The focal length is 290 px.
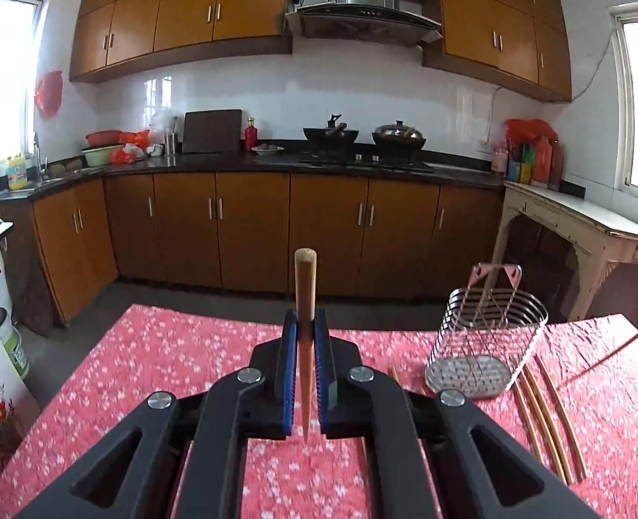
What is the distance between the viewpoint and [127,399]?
278 mm

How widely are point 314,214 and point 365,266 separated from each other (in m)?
0.389

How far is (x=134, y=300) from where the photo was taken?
143.8 centimetres

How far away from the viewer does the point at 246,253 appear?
4.947 feet

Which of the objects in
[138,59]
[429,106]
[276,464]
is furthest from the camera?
[429,106]

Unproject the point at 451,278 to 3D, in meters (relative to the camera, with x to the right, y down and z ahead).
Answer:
(0.775, 0.119, 1.575)

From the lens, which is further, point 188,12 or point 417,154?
point 417,154

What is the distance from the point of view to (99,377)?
291 millimetres

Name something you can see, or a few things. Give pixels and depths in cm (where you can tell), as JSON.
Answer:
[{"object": "wooden chopstick", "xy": [305, 288]}, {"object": "red flowered tablecloth", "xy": [156, 363], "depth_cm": 34.3}, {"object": "wire utensil basket", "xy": [487, 340]}]

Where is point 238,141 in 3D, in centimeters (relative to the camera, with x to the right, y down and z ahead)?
(-51.5, -75.7, 171.6)

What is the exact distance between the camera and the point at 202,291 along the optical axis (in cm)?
163.5

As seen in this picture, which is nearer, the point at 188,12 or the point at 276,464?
the point at 276,464

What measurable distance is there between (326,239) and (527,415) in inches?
49.52

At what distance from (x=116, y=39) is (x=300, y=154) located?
4.986ft

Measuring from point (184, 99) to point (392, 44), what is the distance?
1.478 metres

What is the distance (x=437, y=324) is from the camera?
147.1 cm

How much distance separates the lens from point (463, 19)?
1099 mm

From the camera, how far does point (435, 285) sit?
159.3 centimetres
